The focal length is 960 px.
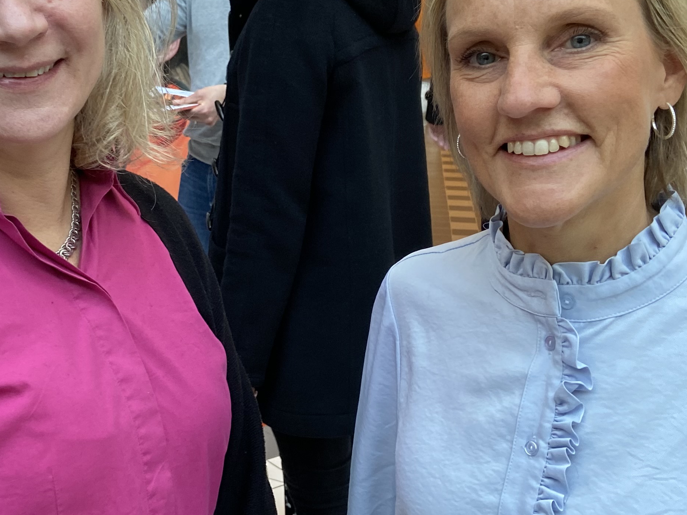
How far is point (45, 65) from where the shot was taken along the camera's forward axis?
101 cm

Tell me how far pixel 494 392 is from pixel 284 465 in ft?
4.08

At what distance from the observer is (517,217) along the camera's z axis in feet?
3.17

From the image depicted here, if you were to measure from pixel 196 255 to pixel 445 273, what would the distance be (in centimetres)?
35

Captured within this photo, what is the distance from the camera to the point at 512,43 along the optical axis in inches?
36.8

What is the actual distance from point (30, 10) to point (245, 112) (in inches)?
37.1

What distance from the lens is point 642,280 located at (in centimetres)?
97

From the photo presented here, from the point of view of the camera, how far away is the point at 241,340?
6.60 ft

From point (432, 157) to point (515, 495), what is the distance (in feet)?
23.1

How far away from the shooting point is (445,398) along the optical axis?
105 centimetres

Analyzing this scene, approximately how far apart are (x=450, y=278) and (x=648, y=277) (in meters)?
0.22

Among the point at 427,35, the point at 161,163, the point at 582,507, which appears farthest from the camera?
the point at 161,163

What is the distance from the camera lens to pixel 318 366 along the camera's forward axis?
6.67ft

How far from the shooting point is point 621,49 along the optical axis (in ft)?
3.06

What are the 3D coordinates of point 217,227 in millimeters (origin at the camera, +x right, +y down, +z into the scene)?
(-289, -69, 2167)

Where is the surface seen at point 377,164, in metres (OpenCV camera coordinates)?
(0.07, -0.20, 2.03)

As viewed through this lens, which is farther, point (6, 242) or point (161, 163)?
point (161, 163)

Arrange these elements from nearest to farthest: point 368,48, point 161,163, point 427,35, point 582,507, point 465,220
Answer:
point 582,507 → point 427,35 → point 161,163 → point 368,48 → point 465,220

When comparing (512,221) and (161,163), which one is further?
(161,163)

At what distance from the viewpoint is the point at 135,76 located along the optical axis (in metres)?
1.26

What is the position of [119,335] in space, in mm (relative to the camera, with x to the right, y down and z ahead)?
(-248, 86, 1049)

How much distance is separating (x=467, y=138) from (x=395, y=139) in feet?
3.82

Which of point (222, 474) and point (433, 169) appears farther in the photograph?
point (433, 169)
